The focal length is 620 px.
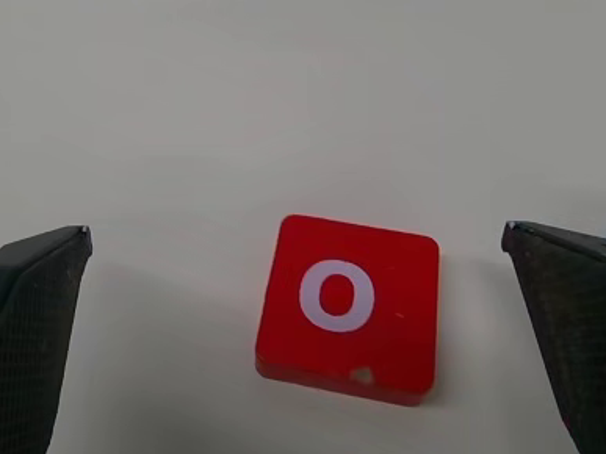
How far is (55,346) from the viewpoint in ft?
0.269

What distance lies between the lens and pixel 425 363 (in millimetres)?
118

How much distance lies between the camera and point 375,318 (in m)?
0.121

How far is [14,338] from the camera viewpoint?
6.8 cm

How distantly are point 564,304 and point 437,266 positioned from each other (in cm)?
3.9

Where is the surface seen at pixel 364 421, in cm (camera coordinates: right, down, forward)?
(1.1, 3.6, 11.8)

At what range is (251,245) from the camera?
0.132 meters

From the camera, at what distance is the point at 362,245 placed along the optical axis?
0.128 m

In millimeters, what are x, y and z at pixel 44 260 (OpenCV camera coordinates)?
(-34, 4, 79)

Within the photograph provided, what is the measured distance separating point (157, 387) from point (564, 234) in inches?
2.91

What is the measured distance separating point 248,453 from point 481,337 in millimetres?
51

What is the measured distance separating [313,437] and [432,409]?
23 mm

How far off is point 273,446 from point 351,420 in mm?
15

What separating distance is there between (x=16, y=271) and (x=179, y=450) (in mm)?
52

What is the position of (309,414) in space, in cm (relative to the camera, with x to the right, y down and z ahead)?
(0.1, 3.5, 11.8)

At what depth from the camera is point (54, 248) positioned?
84 mm

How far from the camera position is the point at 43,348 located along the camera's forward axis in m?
0.077

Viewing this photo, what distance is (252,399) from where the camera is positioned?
11.7cm
